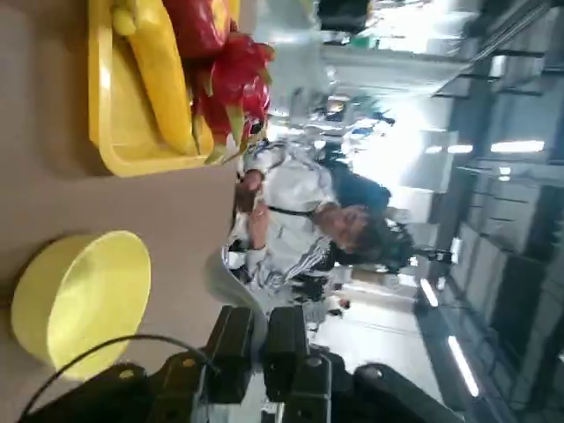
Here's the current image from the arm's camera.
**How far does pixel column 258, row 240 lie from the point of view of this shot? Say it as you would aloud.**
One hundred twenty-seven centimetres

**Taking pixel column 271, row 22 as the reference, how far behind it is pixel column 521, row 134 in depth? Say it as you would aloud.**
Two hundred eight centimetres

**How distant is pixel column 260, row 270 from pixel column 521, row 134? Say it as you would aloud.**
Five hundred thirty-eight centimetres

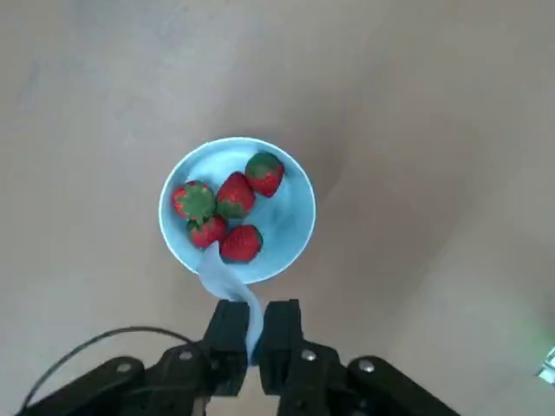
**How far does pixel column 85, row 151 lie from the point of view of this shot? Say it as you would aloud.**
Twenty-seven centimetres

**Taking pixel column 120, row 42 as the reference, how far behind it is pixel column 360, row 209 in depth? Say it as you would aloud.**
Seven centimetres

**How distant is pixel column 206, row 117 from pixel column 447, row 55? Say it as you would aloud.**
Twenty-two centimetres

